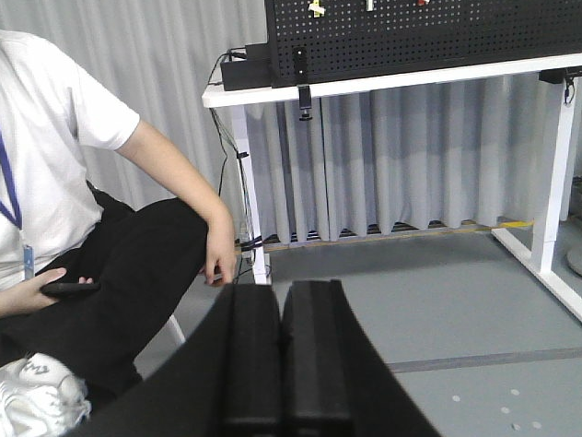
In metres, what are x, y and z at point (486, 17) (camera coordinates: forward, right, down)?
(1.102, 0.475, -0.489)

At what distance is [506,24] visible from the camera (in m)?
1.112

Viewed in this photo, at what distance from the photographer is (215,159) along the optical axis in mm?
1959

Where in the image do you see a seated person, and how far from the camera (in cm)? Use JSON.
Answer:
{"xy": [90, 228], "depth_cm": 97.7}

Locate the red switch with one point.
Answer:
(421, 1)

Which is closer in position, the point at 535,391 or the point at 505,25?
the point at 505,25

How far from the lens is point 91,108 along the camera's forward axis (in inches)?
35.09

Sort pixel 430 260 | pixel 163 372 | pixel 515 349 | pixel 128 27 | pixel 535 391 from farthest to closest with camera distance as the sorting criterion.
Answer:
pixel 430 260 → pixel 128 27 → pixel 515 349 → pixel 535 391 → pixel 163 372

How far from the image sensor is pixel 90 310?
756mm

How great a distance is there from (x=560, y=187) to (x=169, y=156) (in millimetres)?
1324

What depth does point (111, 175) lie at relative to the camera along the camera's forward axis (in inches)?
77.47

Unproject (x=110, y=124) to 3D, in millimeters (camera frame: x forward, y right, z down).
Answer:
(915, -366, -190)

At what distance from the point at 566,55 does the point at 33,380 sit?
132.4cm

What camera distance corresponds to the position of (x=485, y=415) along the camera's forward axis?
120.6 cm

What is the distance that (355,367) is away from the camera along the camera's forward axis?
3.37 inches

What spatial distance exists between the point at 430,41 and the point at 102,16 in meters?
1.247

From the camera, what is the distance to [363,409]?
7.5 centimetres

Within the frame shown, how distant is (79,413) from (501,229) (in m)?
1.887

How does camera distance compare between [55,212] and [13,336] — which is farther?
[55,212]
